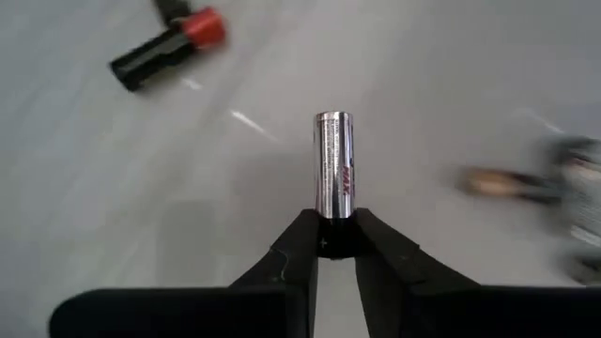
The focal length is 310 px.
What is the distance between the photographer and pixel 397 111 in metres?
0.149

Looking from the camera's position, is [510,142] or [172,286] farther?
[510,142]

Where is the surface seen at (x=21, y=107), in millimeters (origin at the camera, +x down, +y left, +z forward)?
(-28, 122, 131)

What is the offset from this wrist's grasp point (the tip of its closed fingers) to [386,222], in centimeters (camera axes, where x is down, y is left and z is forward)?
(0.6, -2.9, 3.6)

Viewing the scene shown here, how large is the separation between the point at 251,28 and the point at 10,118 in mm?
112

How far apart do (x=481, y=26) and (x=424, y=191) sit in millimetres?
91

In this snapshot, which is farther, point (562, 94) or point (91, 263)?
point (562, 94)

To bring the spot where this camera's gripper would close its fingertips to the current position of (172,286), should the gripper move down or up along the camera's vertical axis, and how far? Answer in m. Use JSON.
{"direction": "down", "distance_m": 0.032}

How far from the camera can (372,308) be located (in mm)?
78

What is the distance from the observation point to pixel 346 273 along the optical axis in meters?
0.142

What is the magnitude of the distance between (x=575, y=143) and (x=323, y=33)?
13.3 cm

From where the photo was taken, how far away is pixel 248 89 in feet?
0.465

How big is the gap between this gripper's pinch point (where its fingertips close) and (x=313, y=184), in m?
0.036

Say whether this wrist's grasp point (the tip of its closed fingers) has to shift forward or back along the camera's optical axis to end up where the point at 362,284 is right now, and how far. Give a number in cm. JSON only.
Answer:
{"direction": "back", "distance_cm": 2.3}

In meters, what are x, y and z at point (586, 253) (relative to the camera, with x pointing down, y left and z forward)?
(0.042, -0.145, 0.155)

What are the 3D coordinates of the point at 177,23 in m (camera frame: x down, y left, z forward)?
(-0.063, 0.053, 0.128)

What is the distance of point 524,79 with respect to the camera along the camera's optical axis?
6.21 inches

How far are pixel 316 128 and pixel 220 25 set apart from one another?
7.4 cm

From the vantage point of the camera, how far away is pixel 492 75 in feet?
0.512

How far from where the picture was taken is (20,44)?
0.433 feet

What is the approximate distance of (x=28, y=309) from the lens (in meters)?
0.127

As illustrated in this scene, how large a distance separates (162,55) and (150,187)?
2.23 inches

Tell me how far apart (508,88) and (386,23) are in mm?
72

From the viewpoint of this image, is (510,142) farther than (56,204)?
Yes

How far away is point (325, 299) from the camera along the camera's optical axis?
140 mm
